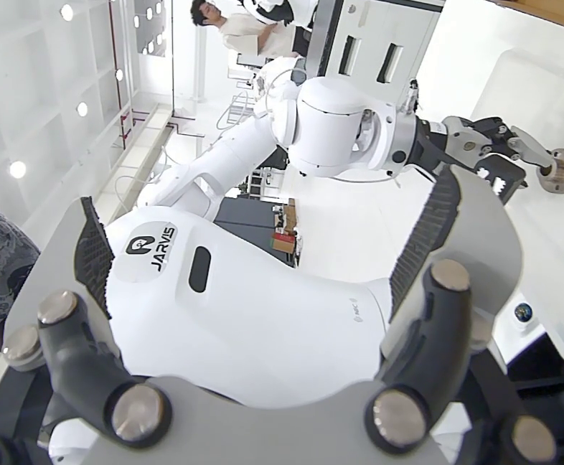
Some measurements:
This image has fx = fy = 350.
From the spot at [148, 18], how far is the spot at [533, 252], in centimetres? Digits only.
697.1
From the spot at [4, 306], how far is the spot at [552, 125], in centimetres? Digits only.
72.3
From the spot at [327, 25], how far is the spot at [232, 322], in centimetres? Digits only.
89.6
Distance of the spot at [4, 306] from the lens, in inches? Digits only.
16.2
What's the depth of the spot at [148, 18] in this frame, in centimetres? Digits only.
558.3
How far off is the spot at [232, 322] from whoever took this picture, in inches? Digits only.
16.3
